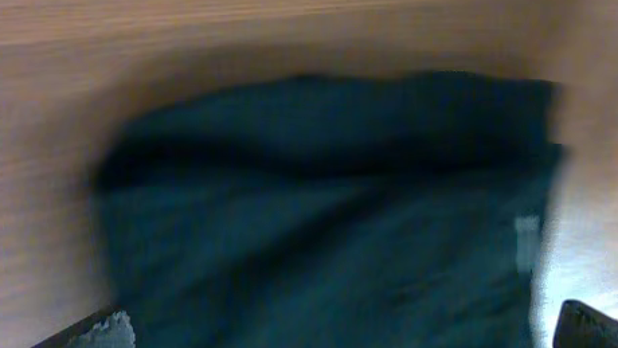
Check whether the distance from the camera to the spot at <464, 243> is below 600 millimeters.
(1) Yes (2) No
1

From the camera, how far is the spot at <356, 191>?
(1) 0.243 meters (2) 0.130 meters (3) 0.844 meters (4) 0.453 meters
1

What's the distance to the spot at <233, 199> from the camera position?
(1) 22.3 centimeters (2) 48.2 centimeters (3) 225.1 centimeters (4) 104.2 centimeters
1

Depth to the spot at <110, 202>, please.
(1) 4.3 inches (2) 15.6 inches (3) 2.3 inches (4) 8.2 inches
4

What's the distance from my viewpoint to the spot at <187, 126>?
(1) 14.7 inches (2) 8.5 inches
2

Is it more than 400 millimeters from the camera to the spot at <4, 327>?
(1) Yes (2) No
2

